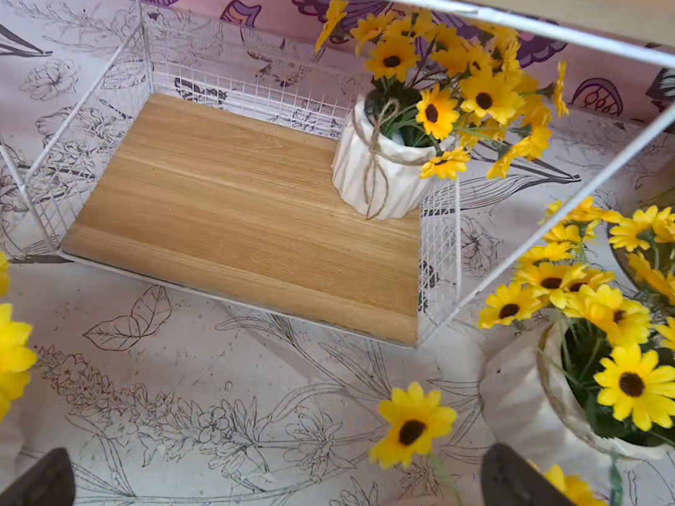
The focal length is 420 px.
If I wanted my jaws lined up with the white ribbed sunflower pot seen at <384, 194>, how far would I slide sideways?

right: 0.087 meters

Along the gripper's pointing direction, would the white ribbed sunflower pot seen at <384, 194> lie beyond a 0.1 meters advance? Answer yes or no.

yes

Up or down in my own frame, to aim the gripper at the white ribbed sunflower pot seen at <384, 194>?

down

